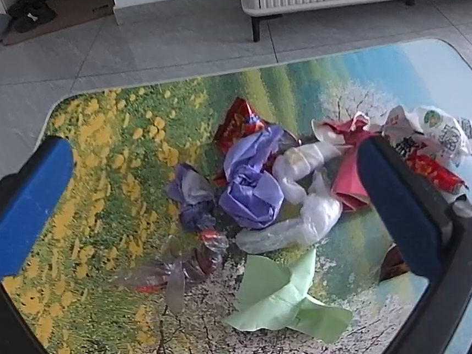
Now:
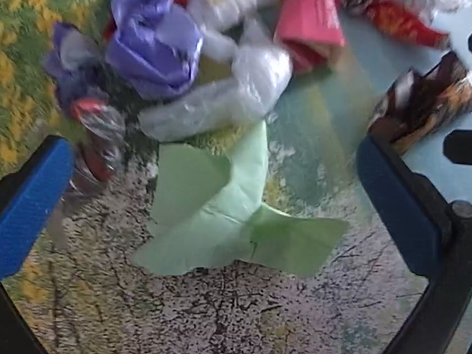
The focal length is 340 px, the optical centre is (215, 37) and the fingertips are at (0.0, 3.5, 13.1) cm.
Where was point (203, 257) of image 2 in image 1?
[266, 323]
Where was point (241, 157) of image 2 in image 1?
[297, 268]
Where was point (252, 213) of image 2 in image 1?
[299, 301]
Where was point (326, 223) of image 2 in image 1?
[347, 311]
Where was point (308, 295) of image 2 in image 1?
out of view
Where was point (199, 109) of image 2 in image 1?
[276, 236]
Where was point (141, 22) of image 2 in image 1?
[243, 179]
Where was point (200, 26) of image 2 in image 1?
[283, 180]
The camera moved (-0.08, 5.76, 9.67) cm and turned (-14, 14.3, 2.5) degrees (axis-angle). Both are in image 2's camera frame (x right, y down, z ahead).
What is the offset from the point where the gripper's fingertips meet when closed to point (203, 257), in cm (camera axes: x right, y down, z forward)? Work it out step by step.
Same point in image 1: (266, 323)
Lens distortion: too large to triangulate
Depth ≈ 11.4 cm
Right of the camera ≈ -0.5 cm
Down from the camera ≈ 8.7 cm
From the fingertips = (right, down, depth) − fingertips = (-0.5, 8.7, 11.4) − (0.0, 3.5, 13.1) = (-0.5, 5.2, -1.7) cm
Between the fingers? no
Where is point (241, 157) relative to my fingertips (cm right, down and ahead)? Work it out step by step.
Same point in image 1: (297, 268)
Lens distortion: too large to triangulate
Depth ≈ 13.4 cm
Right of the camera ≈ 1.1 cm
Down from the camera ≈ 4.9 cm
From the fingertips = (right, down, depth) − fingertips = (1.1, 4.9, 13.4) − (0.0, 3.5, 13.1) = (1.1, 1.4, 0.3) cm
Between the fingers? maybe
